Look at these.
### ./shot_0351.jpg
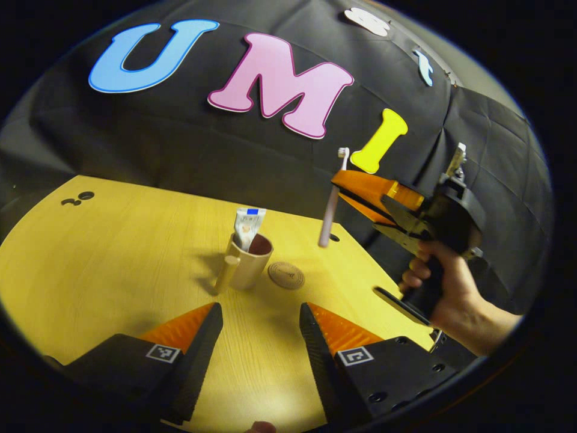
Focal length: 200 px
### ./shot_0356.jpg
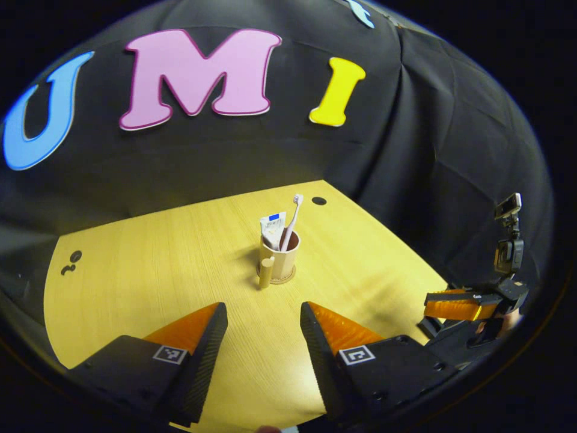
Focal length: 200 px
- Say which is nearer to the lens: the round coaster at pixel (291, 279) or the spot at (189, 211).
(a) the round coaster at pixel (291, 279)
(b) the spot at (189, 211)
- a
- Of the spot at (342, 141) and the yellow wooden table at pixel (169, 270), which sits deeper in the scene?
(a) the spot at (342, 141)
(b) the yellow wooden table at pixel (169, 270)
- a
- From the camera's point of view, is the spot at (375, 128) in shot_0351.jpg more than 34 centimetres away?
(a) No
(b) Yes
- b
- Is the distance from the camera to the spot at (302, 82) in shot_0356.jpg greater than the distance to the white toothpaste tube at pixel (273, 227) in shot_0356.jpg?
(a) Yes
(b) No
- a
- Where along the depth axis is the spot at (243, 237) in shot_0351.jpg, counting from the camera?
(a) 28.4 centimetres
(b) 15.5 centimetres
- a
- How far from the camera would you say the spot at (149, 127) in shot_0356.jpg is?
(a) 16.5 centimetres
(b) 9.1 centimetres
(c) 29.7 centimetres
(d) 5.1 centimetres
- c
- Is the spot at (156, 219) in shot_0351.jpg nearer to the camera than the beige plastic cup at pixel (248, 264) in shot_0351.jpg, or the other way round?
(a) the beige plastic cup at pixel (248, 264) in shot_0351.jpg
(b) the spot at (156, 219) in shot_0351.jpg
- a
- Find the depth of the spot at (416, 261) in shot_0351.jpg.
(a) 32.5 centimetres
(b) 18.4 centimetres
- b
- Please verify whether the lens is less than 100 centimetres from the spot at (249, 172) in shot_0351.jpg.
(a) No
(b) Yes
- b
